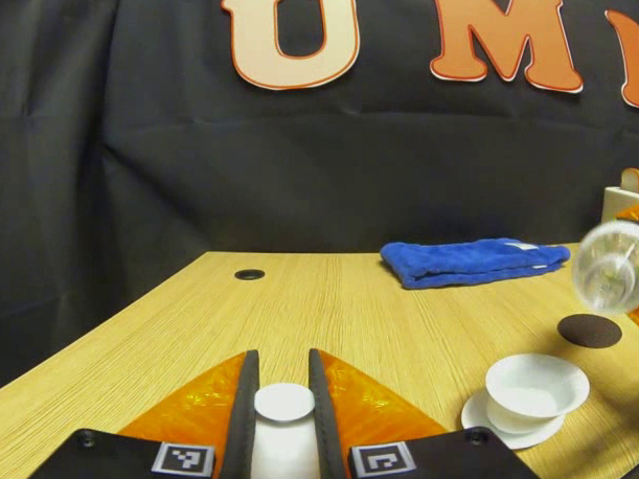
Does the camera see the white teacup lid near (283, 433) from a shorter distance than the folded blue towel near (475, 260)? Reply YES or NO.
YES.
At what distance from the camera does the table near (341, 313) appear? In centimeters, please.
About 47.6 cm.
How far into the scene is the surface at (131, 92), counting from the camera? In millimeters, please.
About 633 mm.
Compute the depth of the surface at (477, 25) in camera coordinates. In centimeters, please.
About 52.6 cm.
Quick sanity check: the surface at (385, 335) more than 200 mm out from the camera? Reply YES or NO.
YES.
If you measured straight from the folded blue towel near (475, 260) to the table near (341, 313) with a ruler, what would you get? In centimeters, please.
About 29.0 cm.
